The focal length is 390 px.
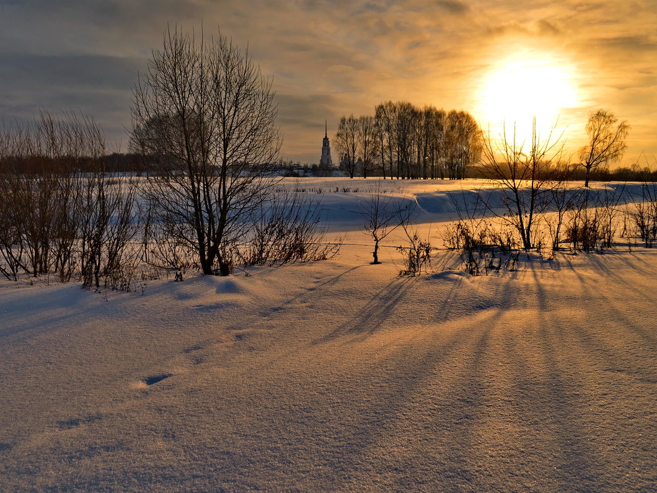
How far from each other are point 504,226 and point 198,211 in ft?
34.8

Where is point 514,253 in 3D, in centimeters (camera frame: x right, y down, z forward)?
(338, 14, 718)

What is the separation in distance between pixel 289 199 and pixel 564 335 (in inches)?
669

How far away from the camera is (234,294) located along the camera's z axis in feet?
14.7

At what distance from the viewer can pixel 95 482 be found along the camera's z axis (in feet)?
5.59

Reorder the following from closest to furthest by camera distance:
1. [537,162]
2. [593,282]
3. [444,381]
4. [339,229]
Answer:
1. [444,381]
2. [593,282]
3. [537,162]
4. [339,229]

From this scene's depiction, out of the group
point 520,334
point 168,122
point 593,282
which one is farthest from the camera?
point 168,122

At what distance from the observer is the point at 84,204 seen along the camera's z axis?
6.68 metres

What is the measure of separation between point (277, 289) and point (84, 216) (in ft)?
13.1

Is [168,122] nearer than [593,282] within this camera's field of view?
No

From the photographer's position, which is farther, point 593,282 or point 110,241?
point 110,241

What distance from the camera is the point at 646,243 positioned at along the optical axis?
24.9ft

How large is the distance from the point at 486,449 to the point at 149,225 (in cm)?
716

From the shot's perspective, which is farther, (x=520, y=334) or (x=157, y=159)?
(x=157, y=159)

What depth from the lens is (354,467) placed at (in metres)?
1.80

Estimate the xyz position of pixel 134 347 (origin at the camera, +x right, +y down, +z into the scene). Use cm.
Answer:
(-160, 83, 314)

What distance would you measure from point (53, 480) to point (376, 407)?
162 cm

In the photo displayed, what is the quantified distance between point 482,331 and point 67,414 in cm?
305

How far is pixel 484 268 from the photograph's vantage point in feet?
19.9

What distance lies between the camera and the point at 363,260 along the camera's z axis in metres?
7.46

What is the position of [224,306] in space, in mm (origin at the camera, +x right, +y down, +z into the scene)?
(-1109, 634, 4102)

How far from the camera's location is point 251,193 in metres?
6.64

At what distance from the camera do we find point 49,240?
6.97m
